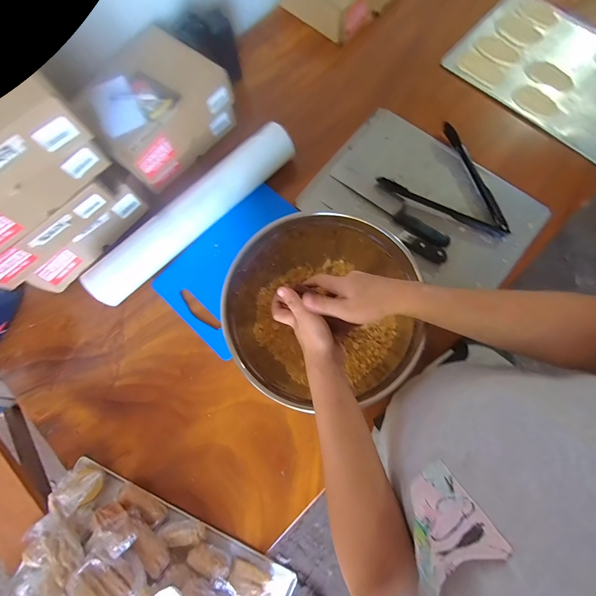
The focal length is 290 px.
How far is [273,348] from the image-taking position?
0.56 meters

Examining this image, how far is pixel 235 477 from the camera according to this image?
21.65 inches

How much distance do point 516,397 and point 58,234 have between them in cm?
73.9

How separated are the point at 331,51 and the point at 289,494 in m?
1.05

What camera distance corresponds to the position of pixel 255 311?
569mm

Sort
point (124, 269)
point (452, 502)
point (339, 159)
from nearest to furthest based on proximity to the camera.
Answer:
point (452, 502) < point (124, 269) < point (339, 159)

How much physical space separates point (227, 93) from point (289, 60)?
0.31 meters

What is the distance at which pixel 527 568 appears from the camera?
17.0 cm

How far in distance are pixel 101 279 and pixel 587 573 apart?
2.322ft

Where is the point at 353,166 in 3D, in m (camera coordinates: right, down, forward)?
(0.130, -0.306, 0.683)

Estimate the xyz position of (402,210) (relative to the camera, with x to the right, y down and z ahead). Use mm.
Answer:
(228, -191, 640)

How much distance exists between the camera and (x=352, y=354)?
527 millimetres

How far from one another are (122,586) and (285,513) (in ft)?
0.84

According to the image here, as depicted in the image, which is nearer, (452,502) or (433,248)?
(452,502)

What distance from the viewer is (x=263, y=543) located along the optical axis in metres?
0.52

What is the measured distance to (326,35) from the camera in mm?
769

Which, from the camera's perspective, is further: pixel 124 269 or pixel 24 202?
pixel 124 269

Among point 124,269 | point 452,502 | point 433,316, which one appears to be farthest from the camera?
point 124,269

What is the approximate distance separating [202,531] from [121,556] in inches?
4.84

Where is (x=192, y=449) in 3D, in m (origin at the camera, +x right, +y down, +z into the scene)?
(-0.203, 0.290, 0.564)

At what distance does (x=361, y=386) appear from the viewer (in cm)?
51.0

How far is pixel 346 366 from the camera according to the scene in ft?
1.72

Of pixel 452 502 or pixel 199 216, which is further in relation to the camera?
pixel 199 216
